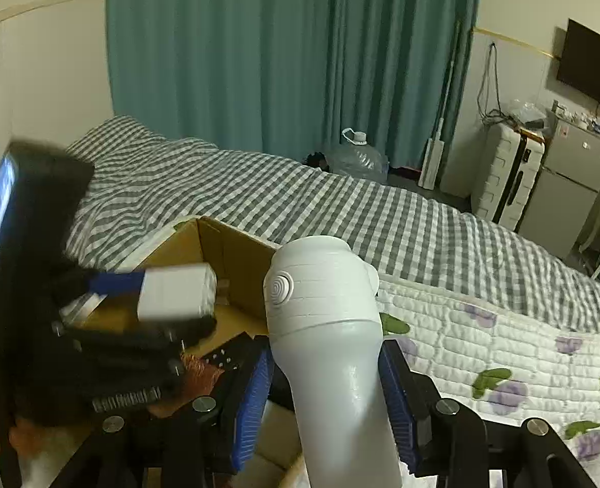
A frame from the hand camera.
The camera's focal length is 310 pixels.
Question: Which one's nearer, point (478, 48) or point (351, 475)?
Answer: That's point (351, 475).

Question: Find which of point (467, 327) and point (373, 183) lies farther from the camera.
Answer: Point (373, 183) is farther.

Question: Point (140, 51) is less than 200 cm from camera, true? True or false?
Answer: True.

